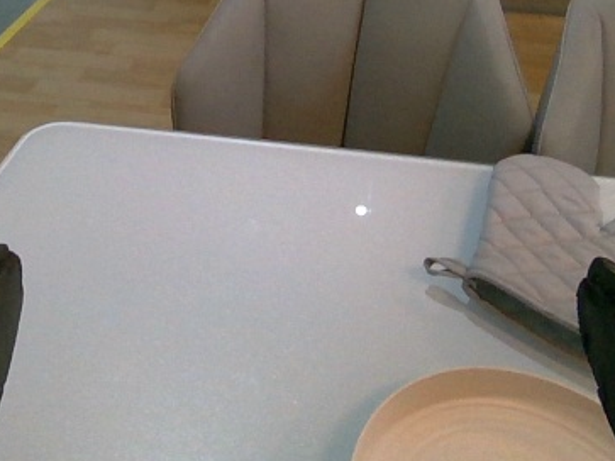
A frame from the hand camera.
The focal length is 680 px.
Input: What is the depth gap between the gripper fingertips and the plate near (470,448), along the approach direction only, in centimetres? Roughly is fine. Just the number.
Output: 21
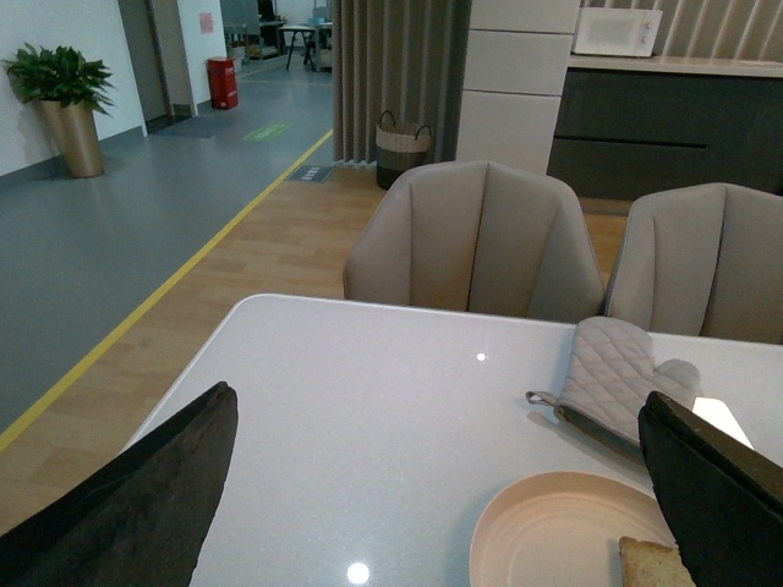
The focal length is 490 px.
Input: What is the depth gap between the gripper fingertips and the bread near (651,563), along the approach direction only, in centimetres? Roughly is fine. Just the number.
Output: 17
